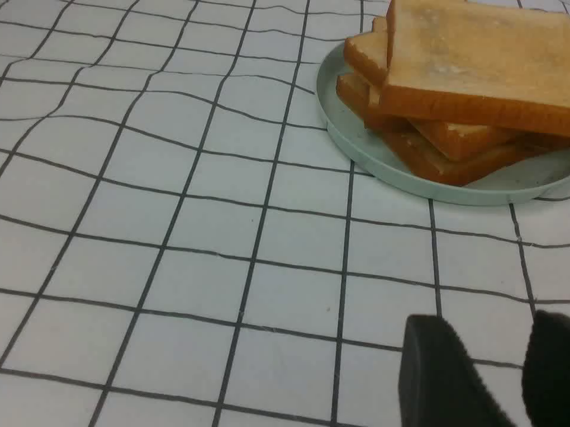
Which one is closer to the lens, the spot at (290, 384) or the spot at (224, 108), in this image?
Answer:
spot at (290, 384)
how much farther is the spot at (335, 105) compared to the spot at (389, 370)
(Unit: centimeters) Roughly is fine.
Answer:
13
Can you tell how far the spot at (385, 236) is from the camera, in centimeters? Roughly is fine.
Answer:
30
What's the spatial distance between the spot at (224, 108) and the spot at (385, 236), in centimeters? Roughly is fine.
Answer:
14
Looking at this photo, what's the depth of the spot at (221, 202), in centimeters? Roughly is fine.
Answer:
30
